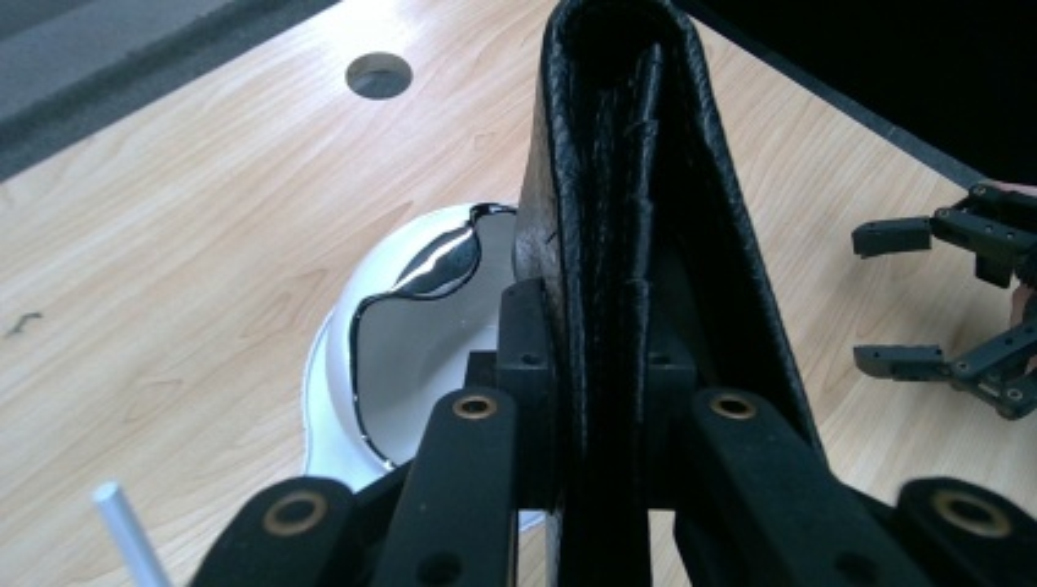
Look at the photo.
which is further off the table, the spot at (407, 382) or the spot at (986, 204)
the spot at (986, 204)
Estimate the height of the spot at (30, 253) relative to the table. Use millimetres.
approximately 0 millimetres
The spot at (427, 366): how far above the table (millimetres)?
approximately 20 millimetres
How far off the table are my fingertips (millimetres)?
approximately 194 millimetres
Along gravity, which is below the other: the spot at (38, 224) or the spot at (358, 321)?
the spot at (38, 224)
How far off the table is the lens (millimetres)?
approximately 298 millimetres
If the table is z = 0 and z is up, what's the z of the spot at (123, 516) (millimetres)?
approximately 104 millimetres
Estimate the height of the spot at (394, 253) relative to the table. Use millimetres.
approximately 114 millimetres
